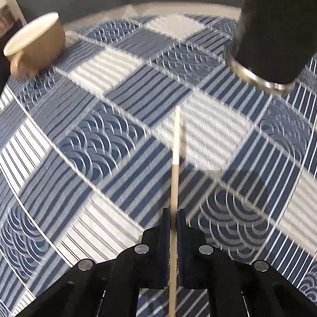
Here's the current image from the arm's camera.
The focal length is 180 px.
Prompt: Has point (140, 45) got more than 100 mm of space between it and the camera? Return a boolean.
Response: true

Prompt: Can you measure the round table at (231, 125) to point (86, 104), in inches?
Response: 6.6 in

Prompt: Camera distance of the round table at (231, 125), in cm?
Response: 18.2 cm

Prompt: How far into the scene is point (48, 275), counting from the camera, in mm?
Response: 133 mm

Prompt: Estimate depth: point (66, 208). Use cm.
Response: 15.8 cm

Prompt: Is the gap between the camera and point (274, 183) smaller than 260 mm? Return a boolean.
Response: true

